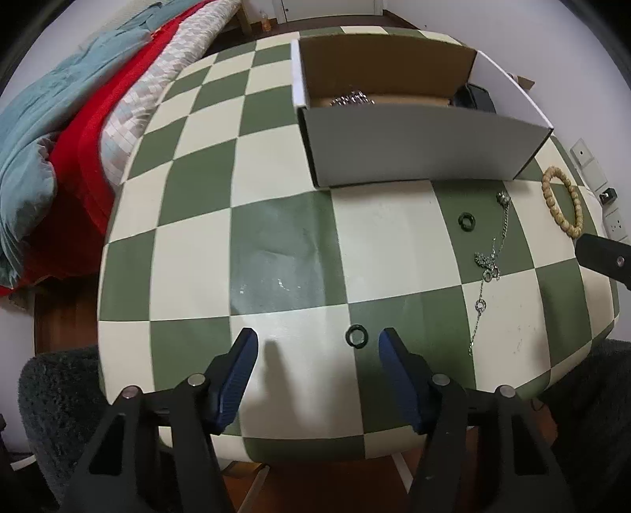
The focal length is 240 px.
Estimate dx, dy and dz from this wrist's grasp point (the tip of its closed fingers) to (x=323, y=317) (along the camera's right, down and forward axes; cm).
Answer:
(0.4, -0.6, 1.0)

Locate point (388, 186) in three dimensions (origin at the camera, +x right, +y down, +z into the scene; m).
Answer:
(0.051, -0.058, 0.161)

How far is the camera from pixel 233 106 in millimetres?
212

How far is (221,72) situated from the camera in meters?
0.249

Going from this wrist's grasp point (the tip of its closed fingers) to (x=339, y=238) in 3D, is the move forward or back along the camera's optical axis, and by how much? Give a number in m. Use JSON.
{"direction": "forward", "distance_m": 0.023}

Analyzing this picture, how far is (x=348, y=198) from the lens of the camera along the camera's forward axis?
6.35 inches

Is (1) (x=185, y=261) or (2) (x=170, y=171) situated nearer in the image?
(1) (x=185, y=261)

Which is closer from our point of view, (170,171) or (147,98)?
(170,171)

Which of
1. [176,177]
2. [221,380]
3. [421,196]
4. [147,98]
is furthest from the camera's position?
[147,98]

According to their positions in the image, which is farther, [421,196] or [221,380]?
[421,196]

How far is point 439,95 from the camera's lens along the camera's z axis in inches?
7.25

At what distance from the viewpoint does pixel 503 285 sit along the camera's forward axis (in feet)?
0.431

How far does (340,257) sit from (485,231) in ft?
0.360

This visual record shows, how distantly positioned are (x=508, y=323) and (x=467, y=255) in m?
0.058

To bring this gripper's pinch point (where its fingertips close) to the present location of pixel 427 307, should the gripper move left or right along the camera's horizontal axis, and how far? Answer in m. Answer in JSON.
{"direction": "right", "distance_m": 0.067}

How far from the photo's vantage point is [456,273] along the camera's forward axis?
0.455 feet

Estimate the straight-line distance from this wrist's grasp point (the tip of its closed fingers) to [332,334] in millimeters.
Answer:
12

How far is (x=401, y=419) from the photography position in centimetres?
11.7

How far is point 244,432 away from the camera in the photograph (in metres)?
0.123

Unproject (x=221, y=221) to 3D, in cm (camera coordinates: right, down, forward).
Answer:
(-7.1, -3.4, 16.8)

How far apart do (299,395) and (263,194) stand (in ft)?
0.455

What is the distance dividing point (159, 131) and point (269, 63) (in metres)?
0.173

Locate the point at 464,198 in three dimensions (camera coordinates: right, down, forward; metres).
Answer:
(0.110, -0.052, 0.152)

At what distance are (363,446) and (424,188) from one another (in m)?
0.178

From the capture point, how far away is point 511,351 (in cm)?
11.8

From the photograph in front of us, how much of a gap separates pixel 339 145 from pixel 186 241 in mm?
131

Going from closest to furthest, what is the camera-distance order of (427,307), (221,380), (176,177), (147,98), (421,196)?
(221,380) → (427,307) → (421,196) → (176,177) → (147,98)
